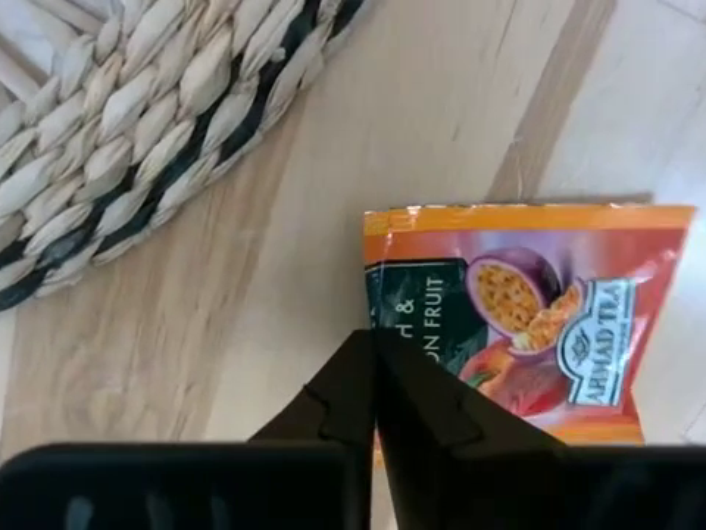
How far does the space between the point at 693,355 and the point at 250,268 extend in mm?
128

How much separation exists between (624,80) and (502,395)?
77mm

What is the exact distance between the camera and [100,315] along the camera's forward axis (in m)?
0.106

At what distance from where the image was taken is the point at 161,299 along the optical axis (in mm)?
107

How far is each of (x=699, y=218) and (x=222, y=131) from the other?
118 mm

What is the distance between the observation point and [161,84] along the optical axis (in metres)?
0.087

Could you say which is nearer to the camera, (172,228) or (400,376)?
(400,376)

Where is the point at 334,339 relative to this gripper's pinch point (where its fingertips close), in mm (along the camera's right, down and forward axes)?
(-10, -2, 10)

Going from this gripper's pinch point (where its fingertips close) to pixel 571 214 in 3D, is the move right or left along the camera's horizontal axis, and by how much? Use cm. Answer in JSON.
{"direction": "right", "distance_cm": 4.4}

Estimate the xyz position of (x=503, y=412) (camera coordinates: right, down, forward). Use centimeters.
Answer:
(2.1, 2.1, 6.8)

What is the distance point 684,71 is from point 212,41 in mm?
101

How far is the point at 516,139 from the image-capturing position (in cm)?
10.8

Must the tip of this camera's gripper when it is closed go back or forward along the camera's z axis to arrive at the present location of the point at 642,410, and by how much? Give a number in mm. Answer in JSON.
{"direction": "forward", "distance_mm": 35}

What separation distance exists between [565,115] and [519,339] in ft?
0.171

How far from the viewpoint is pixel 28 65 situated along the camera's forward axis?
84 millimetres

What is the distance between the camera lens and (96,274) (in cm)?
10.1

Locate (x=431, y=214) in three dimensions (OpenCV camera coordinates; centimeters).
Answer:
(1.7, -1.1, 10.4)

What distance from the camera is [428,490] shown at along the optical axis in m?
0.066

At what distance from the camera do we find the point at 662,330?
135mm

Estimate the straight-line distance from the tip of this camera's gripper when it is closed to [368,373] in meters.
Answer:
0.028

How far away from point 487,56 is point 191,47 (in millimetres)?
59

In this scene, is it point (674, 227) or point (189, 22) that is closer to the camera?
point (189, 22)

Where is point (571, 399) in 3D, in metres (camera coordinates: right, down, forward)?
(0.056, 0.034, 0.123)

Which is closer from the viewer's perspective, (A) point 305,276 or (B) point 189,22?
(B) point 189,22

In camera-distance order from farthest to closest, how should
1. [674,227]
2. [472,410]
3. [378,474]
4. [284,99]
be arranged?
[378,474] → [674,227] → [284,99] → [472,410]

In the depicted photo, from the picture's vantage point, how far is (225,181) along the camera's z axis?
100mm

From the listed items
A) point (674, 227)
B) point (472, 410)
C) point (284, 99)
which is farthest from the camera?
point (674, 227)
